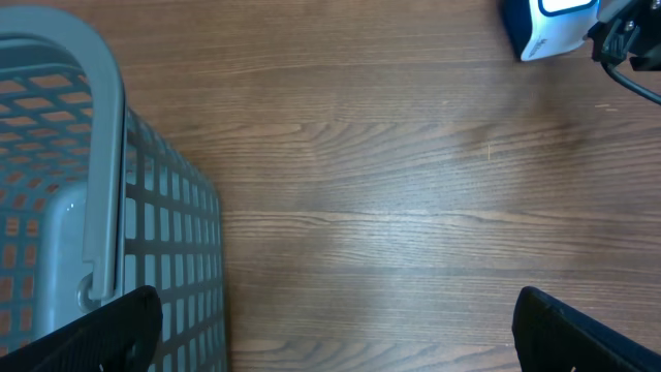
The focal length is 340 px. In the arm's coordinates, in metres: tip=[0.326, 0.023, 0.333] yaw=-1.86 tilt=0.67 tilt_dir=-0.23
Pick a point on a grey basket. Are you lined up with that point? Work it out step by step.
Grey basket: pixel (111, 207)
Where the gripper would land, going straight down: (342, 269)
Offset right in the image ≈ -0.113 m
Offset up in the image ≈ 0.036 m
Image right, in the arm's axes = (cos(yaw), sin(yaw)) = (cos(-1.86), sin(-1.86)) = (-0.285, -0.958)
Image up, in the arm's axes = (-sin(yaw), cos(yaw)) = (0.958, -0.285)
Move = offset right × image right + offset up × image up = -0.113 × (-0.285, -0.958) + 0.036 × (0.958, -0.285) = (0.067, 0.098) m
Goal = tip + move = (0.326, 0.023) + (0.067, 0.098) = (0.393, 0.121) m
Distance to move = √(0.067² + 0.098²) = 0.119 m
Lined up (within 0.02 m)? 0.119 ≥ 0.02, so no
